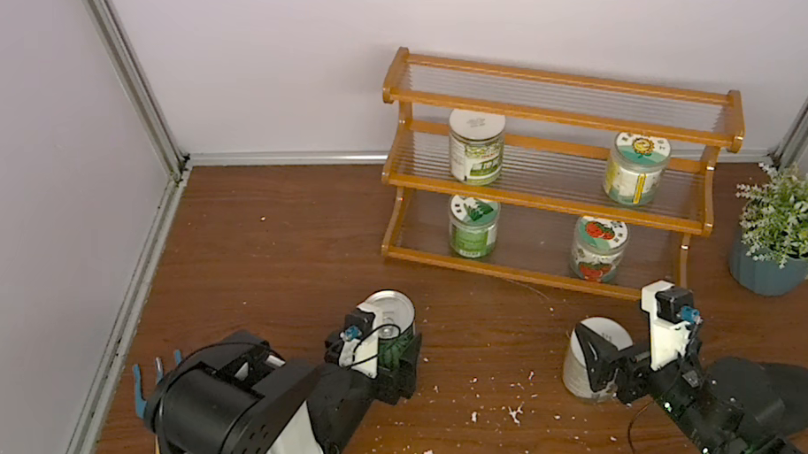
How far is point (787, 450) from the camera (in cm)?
62.9
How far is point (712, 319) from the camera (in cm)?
101.4
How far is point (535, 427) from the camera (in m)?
0.899
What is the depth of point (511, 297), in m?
1.038
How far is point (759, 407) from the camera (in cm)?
58.7
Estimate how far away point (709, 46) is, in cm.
108.1
